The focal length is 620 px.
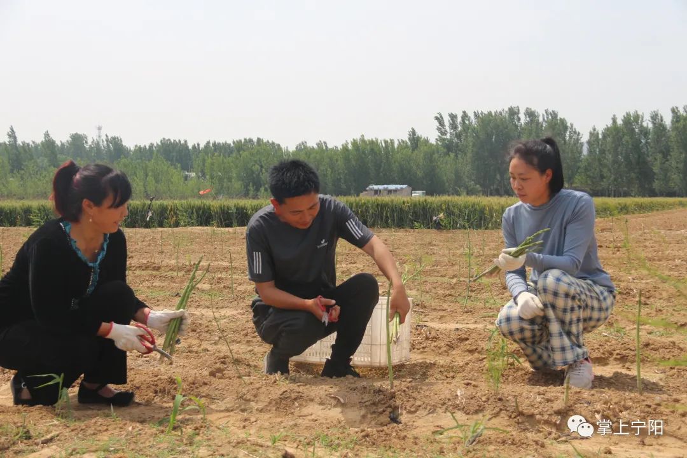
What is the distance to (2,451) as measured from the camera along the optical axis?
1896mm

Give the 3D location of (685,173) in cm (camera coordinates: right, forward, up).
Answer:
(2059, 3722, 331)

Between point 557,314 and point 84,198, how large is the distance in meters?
1.97

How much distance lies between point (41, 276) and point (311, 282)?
1.14m

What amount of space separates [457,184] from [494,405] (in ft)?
146

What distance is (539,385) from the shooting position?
2.77 meters

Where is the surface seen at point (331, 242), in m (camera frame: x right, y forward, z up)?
(-0.06, 2.89, -0.06)

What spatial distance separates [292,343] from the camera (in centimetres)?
276

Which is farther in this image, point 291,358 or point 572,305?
point 291,358

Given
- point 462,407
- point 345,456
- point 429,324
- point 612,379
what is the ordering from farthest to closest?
1. point 429,324
2. point 612,379
3. point 462,407
4. point 345,456

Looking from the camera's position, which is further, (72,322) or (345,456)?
(72,322)

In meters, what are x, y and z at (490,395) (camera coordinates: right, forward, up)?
(0.55, 2.33, -0.63)

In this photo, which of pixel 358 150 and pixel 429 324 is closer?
pixel 429 324

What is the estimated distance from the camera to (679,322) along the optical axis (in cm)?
385

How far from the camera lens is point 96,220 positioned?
2.38 metres

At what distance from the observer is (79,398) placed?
2.58 m

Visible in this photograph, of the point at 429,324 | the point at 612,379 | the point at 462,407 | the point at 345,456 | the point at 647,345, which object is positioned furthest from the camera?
the point at 429,324

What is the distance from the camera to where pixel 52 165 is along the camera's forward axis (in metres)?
54.2

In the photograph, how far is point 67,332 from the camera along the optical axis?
2.43 m

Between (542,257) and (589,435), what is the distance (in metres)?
0.81

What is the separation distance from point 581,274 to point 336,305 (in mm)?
1124

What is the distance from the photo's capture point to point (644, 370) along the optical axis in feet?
9.68

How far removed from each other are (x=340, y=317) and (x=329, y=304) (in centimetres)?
16
